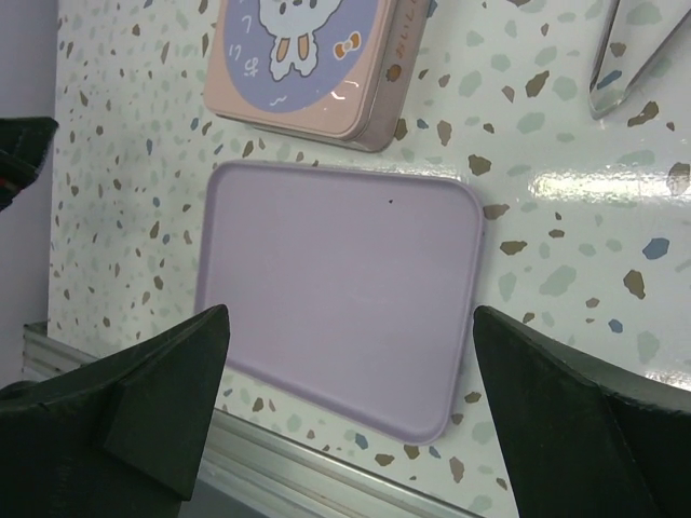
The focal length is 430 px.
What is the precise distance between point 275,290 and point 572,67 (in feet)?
1.046

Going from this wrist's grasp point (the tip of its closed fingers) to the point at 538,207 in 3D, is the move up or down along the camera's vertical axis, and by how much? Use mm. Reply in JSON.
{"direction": "up", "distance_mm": 60}

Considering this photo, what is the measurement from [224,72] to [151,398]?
0.368 meters

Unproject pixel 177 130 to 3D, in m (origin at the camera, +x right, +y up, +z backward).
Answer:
(-0.215, 0.165, -0.514)

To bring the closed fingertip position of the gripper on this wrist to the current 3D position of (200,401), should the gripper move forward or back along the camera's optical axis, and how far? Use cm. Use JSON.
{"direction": "back", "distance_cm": 2.7}

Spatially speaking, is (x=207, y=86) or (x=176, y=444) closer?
(x=176, y=444)

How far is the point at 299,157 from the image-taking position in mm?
420

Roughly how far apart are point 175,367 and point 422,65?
330mm

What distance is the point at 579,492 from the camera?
8.1 cm

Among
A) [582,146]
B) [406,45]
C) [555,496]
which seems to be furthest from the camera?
[406,45]

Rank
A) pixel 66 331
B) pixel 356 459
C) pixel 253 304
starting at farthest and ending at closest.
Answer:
pixel 66 331
pixel 253 304
pixel 356 459

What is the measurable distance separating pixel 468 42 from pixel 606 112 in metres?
0.119

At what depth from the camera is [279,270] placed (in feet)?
1.419

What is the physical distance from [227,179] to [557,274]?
1.136ft

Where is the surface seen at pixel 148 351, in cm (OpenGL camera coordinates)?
(-4.9, -2.0, -10.0)

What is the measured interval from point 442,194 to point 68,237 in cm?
60.0

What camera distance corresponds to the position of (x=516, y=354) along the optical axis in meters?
0.112

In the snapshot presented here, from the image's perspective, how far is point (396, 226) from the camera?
365 mm

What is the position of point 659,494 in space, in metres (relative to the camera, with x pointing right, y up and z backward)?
(0.046, -0.035, -0.064)

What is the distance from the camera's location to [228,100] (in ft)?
1.261

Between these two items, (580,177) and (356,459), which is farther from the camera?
(356,459)

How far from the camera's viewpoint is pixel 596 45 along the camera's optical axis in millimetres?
288

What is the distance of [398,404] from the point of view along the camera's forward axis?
0.367 m

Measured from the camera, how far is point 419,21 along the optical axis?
1.129ft

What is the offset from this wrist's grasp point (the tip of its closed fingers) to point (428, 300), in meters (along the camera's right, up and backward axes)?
(0.063, -0.011, -0.202)

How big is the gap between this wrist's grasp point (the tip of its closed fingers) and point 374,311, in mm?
230

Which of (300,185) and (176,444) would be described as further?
(300,185)
